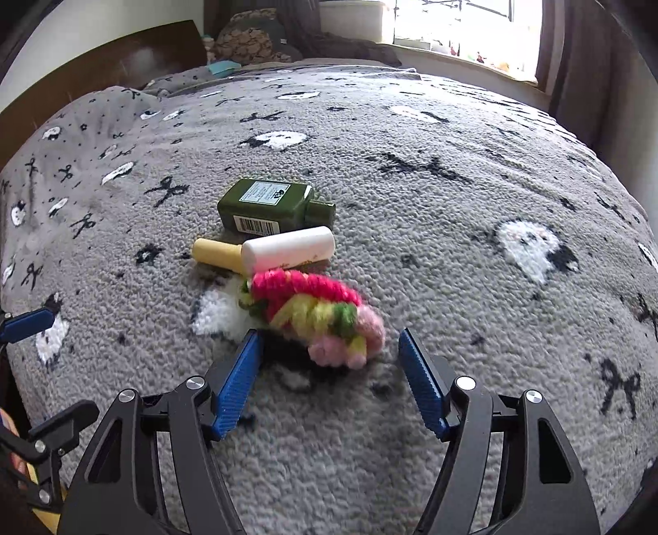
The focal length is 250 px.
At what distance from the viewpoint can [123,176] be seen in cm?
30.1

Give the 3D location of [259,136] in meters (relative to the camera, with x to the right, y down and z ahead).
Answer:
(-0.096, -0.186, 0.309)

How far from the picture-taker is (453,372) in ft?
0.254

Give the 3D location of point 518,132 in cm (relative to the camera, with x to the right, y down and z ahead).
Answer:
(37.4, -27.1, 33.5)

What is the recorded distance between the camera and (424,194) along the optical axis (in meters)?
0.200

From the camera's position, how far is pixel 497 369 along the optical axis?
0.351 ft

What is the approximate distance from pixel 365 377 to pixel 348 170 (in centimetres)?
18.5

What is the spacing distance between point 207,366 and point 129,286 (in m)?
0.104

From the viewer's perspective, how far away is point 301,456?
0.091 m

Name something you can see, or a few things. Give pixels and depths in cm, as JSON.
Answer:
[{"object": "grey fleece blanket", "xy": [411, 412], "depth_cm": 10.1}, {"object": "pale yellow tube", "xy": [218, 252], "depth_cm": 15.2}, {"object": "white tube", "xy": [288, 249], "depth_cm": 13.4}, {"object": "dark green bottle", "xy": [272, 205], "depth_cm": 16.0}]

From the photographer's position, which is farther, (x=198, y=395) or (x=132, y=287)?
(x=132, y=287)

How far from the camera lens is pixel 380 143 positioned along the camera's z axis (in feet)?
0.872

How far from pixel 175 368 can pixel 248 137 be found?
31.4 cm

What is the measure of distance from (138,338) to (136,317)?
1.8 cm

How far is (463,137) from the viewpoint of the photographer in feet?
0.953

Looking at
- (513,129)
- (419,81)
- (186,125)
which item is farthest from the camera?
(419,81)

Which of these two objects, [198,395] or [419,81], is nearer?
[198,395]

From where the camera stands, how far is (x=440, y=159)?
0.791ft
